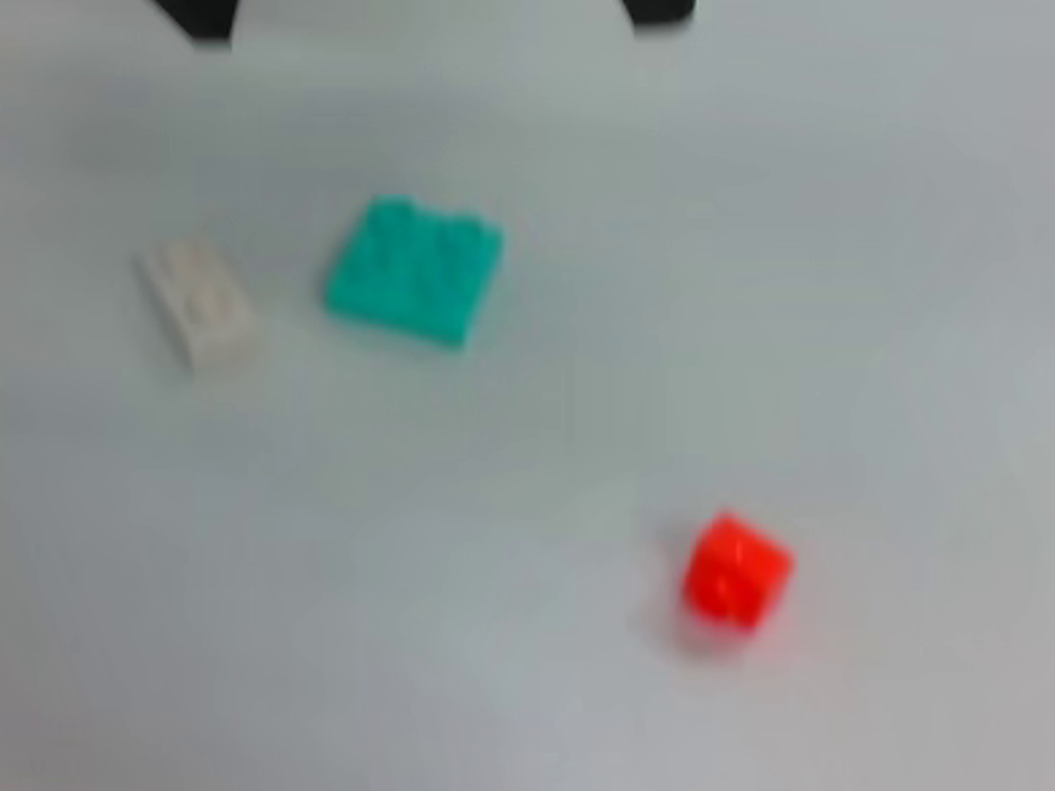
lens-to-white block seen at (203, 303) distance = 34 centimeters
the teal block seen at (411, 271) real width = 3 centimeters
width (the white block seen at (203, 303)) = 2 centimeters
